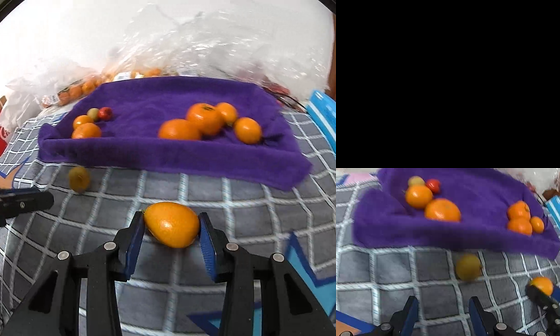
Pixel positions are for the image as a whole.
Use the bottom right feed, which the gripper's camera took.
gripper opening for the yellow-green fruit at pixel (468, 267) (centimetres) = 2.7
